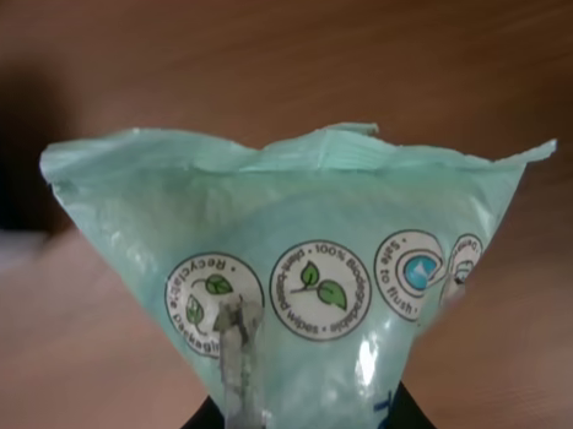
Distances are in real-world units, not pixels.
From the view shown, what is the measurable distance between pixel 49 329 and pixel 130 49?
19.6 centimetres

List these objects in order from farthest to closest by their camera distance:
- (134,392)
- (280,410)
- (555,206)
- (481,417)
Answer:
(134,392), (481,417), (555,206), (280,410)

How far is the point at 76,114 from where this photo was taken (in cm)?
26.3

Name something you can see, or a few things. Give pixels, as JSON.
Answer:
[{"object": "mint-green wipes packet", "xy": [307, 276]}]

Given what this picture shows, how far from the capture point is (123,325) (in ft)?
0.910

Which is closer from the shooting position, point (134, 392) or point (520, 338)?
point (520, 338)

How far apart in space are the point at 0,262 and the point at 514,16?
36.7cm

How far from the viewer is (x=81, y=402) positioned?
0.289m

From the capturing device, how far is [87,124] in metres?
0.263

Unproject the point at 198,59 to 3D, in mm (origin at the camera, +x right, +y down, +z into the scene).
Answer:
(-54, -96, 250)

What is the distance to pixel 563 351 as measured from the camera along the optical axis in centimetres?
24.2

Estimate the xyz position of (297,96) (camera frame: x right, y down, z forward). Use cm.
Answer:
(0.7, -7.3, 24.5)

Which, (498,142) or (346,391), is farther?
(498,142)

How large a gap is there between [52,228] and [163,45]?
141 mm

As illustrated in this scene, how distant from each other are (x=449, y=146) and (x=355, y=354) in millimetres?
204

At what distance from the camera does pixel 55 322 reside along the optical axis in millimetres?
284

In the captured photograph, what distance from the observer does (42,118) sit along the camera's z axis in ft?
0.875

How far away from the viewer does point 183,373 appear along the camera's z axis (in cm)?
27.7
